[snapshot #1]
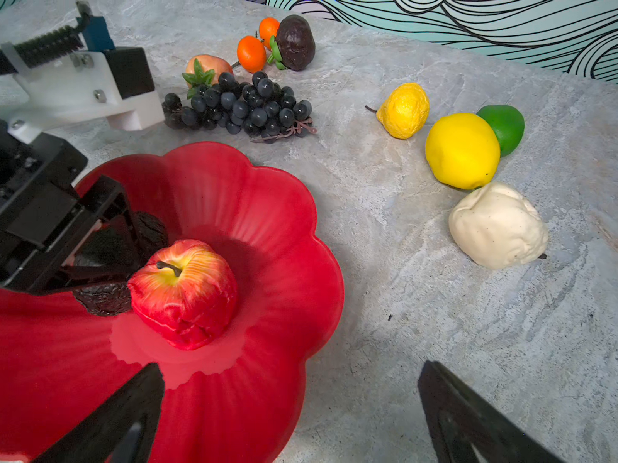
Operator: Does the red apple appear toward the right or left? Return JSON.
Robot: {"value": "left"}
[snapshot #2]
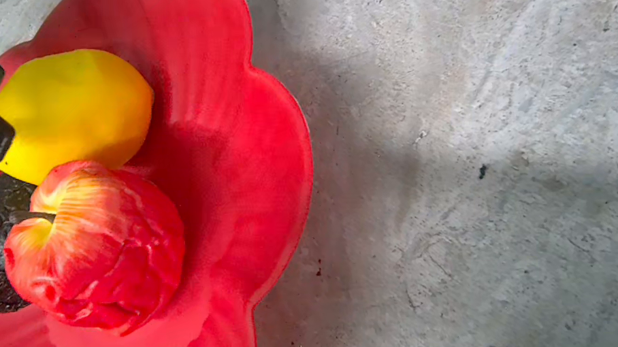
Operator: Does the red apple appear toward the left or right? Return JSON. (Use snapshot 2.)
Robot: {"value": "left"}
